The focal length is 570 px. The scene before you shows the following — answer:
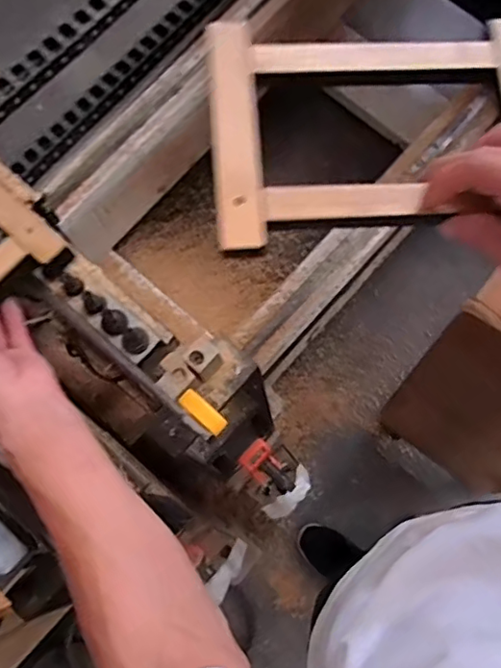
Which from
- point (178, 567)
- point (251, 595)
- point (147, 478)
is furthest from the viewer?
point (251, 595)

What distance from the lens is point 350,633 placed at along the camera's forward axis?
42.6cm

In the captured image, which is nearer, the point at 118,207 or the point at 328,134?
the point at 118,207

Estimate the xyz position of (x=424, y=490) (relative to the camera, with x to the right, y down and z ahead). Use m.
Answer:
(0.462, 0.417, 1.435)

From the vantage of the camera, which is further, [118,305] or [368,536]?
[368,536]

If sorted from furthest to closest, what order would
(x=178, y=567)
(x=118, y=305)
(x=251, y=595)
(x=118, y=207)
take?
(x=118, y=207) → (x=251, y=595) → (x=118, y=305) → (x=178, y=567)

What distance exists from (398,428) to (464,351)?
64.3 centimetres

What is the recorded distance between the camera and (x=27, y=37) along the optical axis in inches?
81.38

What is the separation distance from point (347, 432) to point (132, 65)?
1.224 m

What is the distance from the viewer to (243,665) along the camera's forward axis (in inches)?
14.19

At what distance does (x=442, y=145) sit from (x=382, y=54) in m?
1.075

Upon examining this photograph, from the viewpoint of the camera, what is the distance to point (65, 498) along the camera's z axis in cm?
41.3

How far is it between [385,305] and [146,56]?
3.295 feet

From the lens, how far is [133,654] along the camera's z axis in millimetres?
344

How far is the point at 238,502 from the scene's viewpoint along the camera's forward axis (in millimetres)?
1463

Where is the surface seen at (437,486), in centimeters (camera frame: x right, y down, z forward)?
(50.5, 41.5, 146.1)

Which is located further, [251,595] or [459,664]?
[251,595]

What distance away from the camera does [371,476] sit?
1.456 m

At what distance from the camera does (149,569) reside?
1.242 feet

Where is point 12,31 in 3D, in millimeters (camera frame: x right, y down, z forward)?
(-750, -946, 2039)

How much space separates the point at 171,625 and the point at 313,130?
1.721 metres

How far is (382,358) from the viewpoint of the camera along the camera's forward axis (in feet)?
5.211

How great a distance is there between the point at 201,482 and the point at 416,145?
102.5 cm
